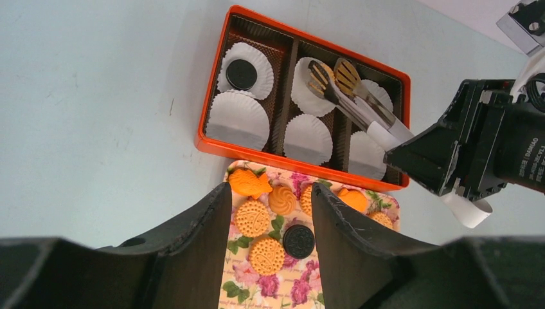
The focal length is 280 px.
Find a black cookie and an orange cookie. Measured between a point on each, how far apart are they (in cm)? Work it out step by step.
Black cookie: pixel (297, 239), depth: about 38.5 cm
Orange cookie: pixel (267, 254), depth: about 36.4 cm
Gap in the image plane: about 4.4 cm
Depth gap = 38.5 - 36.4 = 2.1 cm
Total distance = sqrt(gap in the image plane^2 + depth gap^2) = sqrt(4.4^2 + 2.1^2) = 4.9 cm
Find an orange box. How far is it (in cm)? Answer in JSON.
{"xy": [286, 44], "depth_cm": 42.4}
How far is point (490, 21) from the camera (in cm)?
63.3
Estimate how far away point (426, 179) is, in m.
0.26
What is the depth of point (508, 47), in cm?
69.5
